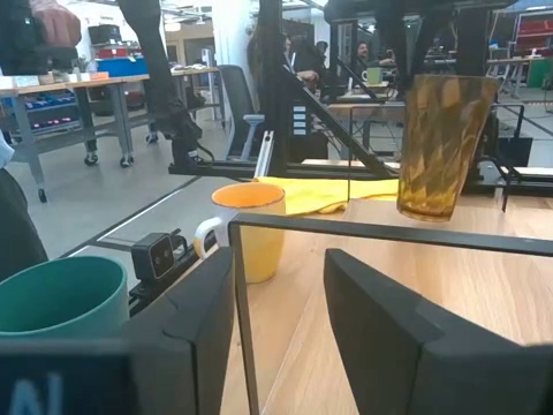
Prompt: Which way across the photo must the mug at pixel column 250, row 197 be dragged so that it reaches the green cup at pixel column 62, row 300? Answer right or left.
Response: left

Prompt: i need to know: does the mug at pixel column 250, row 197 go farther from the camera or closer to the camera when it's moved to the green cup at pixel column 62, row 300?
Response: closer

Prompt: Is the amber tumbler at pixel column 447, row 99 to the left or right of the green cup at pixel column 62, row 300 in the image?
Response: right

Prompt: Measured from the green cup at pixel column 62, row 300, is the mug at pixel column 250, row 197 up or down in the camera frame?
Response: up

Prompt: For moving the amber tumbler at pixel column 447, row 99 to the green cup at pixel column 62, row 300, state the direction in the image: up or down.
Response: down

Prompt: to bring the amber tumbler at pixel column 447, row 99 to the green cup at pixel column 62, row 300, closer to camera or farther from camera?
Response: closer

